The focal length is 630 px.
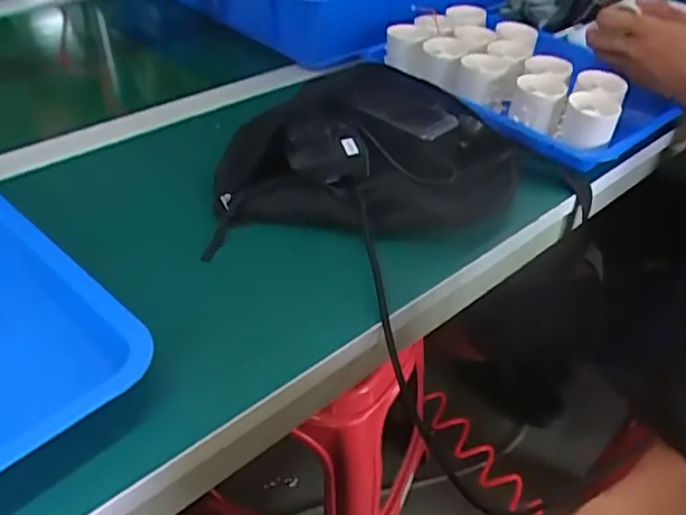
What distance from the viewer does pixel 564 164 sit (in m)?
0.604

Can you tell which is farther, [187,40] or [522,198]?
[187,40]

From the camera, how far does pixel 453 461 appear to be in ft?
3.711

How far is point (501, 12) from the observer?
949 mm

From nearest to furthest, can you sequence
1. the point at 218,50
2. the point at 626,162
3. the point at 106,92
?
the point at 626,162 → the point at 218,50 → the point at 106,92

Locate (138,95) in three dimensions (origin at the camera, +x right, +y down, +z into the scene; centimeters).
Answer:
(-40.3, -31.9, 124.5)

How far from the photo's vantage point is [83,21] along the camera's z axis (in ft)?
3.899

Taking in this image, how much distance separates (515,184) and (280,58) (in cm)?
45.4

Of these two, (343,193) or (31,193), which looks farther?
(31,193)

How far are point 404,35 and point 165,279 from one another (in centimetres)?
41.2

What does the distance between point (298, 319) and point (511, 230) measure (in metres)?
0.218

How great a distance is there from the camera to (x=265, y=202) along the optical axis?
0.540 m

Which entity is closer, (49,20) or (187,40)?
(187,40)

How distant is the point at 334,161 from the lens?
22.25 inches

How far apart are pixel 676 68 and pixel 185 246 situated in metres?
0.540

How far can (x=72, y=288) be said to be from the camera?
0.434 meters

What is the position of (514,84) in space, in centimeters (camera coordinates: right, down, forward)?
(19.2, -19.3, 69.4)

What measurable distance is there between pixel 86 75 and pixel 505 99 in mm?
896

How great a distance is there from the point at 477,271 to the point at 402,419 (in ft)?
2.191

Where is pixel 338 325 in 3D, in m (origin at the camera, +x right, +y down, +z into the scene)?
(-0.004, 0.066, 0.614)

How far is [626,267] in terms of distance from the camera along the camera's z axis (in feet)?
3.751

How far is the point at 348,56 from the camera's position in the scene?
33.44 inches

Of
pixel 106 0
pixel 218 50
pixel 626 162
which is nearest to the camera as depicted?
pixel 626 162
